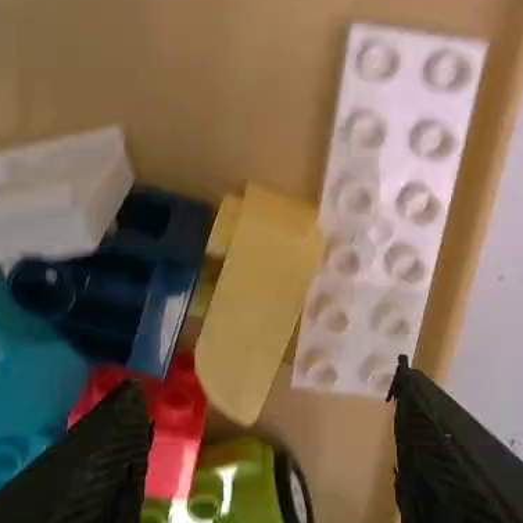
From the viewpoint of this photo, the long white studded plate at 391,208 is 0.14 meters away.
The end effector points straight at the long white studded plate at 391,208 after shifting 0.03 meters right and 0.01 meters up.
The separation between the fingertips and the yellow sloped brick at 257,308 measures 0.03 meters.
